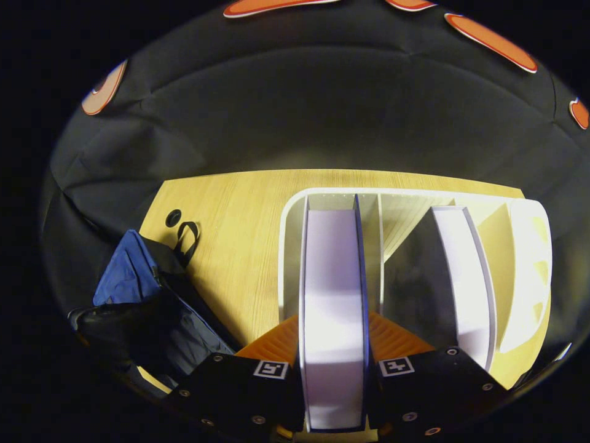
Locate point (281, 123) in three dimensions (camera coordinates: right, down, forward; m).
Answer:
(-0.028, -0.172, 0.274)

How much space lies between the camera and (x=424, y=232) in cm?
11.0

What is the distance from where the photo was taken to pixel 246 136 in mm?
308

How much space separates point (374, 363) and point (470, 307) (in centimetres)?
6.1

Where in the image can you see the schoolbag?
(129, 289)

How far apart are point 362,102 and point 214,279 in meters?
0.413

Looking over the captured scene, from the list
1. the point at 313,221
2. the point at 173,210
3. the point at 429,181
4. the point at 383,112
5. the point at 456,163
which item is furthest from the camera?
the point at 173,210

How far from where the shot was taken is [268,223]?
0.383 meters

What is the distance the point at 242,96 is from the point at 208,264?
0.336m

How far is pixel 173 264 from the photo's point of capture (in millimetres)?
299

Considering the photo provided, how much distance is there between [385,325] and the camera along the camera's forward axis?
0.099 meters

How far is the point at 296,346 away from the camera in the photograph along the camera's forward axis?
8.8 cm

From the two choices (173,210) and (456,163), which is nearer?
(456,163)

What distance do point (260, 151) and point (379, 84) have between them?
0.254 meters

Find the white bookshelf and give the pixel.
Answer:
(523, 258)

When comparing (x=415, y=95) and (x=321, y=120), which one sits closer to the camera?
(x=415, y=95)

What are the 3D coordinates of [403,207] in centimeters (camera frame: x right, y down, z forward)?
(11.1, -1.7, 18.0)

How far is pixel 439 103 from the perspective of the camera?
167 millimetres

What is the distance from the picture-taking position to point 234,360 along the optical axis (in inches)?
2.62
